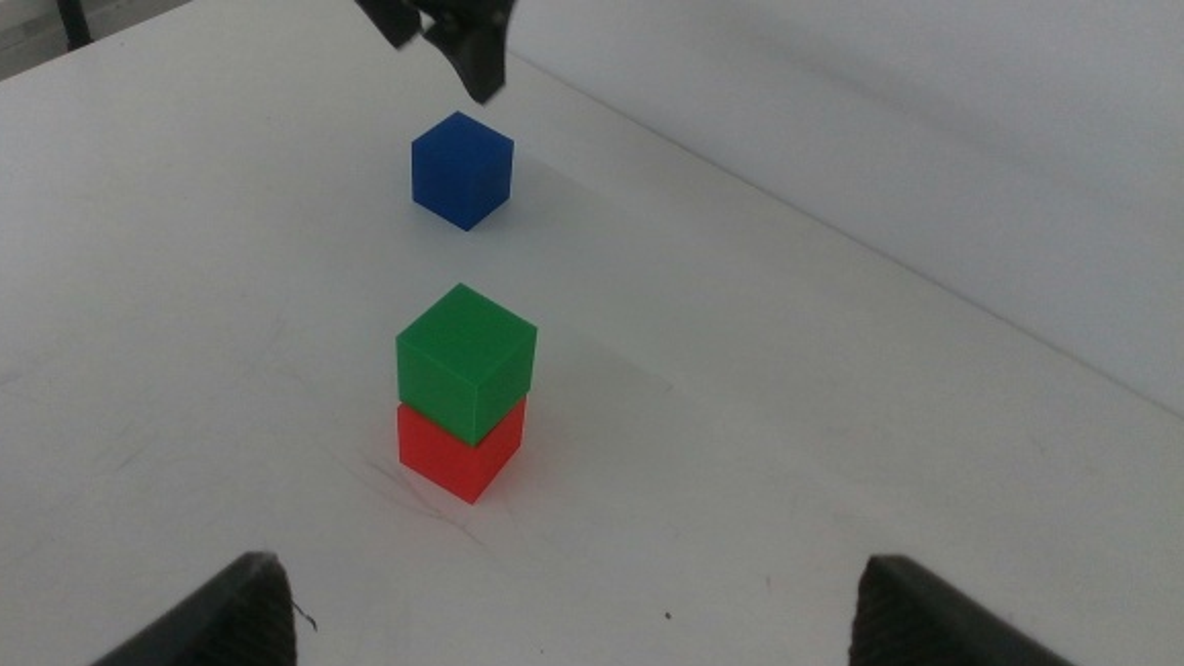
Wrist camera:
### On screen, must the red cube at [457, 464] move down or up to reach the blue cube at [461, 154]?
up

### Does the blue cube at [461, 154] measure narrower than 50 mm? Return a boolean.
false

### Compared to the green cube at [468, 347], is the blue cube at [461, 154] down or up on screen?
up

